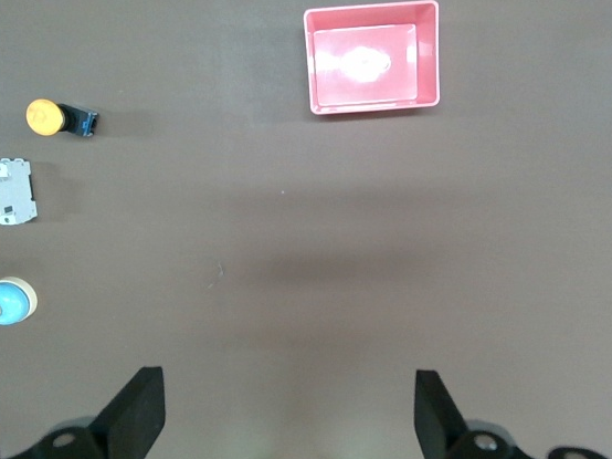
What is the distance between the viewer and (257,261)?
59.3cm

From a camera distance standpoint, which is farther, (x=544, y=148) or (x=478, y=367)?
(x=478, y=367)

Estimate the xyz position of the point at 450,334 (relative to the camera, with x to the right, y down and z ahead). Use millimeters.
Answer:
(210, 153, 616)

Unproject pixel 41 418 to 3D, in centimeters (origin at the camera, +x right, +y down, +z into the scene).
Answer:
(-40.4, 28.9, 66.6)

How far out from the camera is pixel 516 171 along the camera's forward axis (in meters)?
0.554

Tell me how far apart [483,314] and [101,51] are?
0.616 m

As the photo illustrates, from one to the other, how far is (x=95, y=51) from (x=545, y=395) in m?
0.791

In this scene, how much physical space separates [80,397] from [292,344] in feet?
1.093

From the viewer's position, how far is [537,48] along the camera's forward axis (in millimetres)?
514

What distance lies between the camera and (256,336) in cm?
62.2

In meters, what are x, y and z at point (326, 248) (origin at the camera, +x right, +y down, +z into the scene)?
(0.028, 0.026, 0.586)

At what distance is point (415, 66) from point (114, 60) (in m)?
0.373

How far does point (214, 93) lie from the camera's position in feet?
1.765

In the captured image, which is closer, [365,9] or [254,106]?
[365,9]

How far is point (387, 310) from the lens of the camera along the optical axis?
1.994ft

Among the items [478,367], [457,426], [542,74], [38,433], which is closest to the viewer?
[457,426]

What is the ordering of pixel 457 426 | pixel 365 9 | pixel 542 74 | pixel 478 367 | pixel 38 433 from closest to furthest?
pixel 457 426 < pixel 365 9 < pixel 542 74 < pixel 478 367 < pixel 38 433

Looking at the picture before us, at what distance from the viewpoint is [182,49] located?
52.5 cm

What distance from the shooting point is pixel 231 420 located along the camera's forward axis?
66.0 cm

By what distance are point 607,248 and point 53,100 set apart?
2.505 feet

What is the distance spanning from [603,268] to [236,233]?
20.34 inches

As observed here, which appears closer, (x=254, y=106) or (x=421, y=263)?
(x=254, y=106)

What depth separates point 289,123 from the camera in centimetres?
54.5
